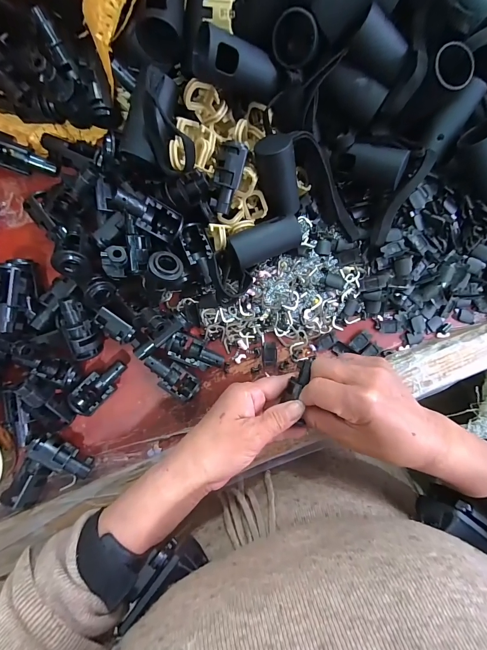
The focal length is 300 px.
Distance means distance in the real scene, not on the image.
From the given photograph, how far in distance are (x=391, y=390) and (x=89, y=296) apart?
0.242 m

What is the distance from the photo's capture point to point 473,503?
234mm

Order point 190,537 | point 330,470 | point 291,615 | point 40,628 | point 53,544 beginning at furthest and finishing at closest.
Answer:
point 330,470 > point 190,537 > point 53,544 > point 40,628 > point 291,615

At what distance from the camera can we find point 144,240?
0.255 metres

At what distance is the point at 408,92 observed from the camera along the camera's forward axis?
223mm

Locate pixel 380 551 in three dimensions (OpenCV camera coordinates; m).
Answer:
(0.078, 0.129, 0.169)

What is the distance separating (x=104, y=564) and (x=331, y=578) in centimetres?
14.5

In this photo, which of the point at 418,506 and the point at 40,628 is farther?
the point at 418,506

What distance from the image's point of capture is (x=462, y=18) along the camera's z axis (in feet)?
0.713

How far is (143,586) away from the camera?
0.696 ft

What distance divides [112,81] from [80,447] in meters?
0.308

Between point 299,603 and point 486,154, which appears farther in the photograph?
point 486,154

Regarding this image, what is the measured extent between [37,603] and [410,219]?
1.341 ft

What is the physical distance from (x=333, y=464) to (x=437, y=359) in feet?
0.486

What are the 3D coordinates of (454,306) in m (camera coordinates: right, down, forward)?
(0.221, -0.019, 0.310)

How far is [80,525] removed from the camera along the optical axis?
213 millimetres

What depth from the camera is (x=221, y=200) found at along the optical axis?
0.818 feet

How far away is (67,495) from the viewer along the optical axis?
0.258 meters

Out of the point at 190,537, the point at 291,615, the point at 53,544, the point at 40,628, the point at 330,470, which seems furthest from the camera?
the point at 330,470

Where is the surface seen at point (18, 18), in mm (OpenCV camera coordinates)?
(-174, -236, 229)

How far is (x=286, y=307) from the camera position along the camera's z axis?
11.40 inches

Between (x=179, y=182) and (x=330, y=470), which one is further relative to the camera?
(x=330, y=470)

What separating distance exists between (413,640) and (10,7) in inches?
18.36
